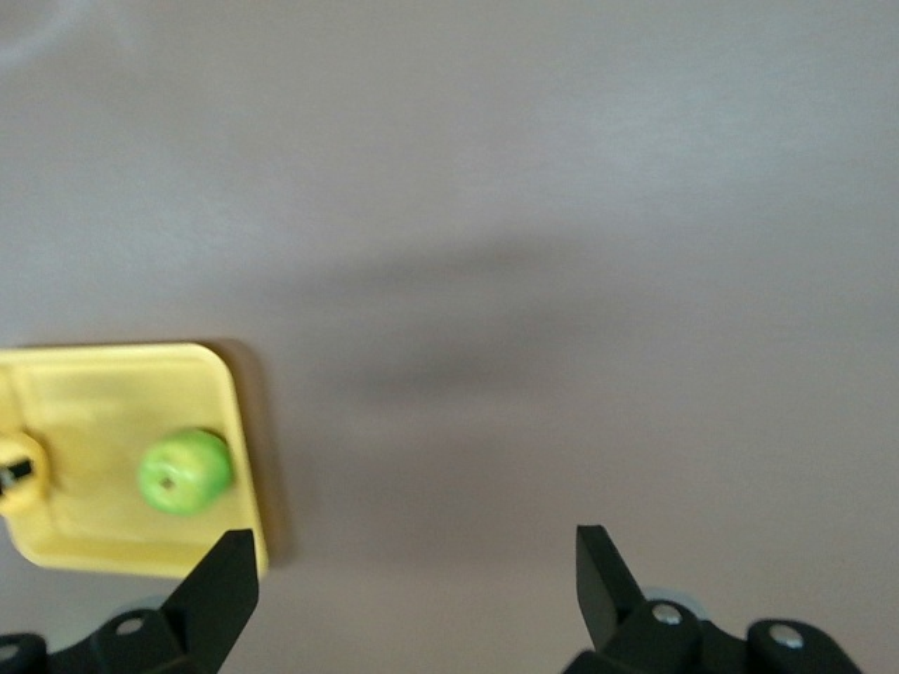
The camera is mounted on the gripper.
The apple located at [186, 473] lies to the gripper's left.
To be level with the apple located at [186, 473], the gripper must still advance 33.9 cm.
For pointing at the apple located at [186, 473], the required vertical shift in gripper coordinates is down.
